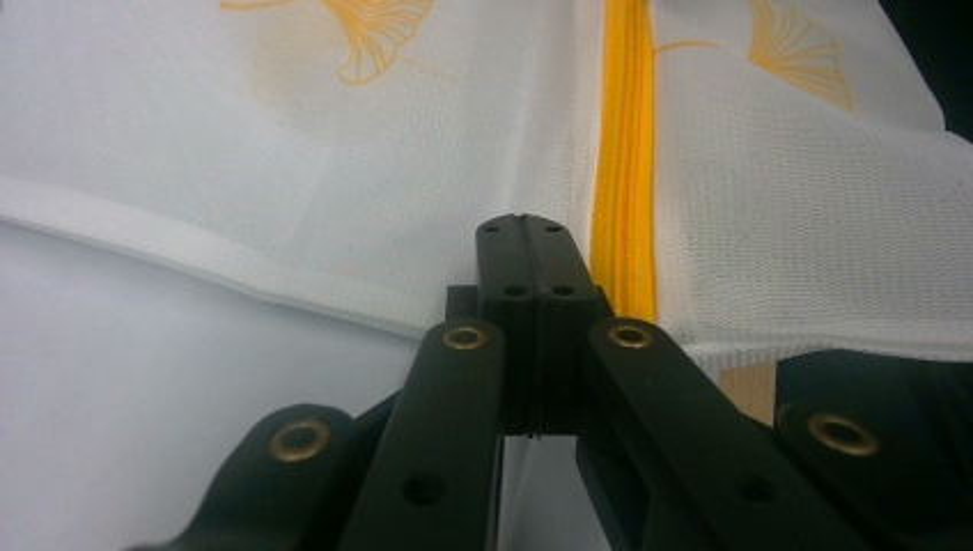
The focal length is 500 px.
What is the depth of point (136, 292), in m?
0.11
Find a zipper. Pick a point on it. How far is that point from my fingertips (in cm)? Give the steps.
Where the fingertips would meet: pixel (531, 284), depth ≈ 11.2 cm
Zipper: pixel (623, 255), depth ≈ 10.0 cm
Forward = object depth - fingertip depth = 10.0 - 11.2 = -1.2 cm
Right of the fingertips ≈ 1.7 cm
Down from the fingertips ≈ -0.6 cm
Straight-line distance = √(forward² + right² + down²) = √((-1.2)² + 1.7² + (-0.6)²) = 2.2 cm
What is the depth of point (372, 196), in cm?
10.6
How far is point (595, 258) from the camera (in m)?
0.10
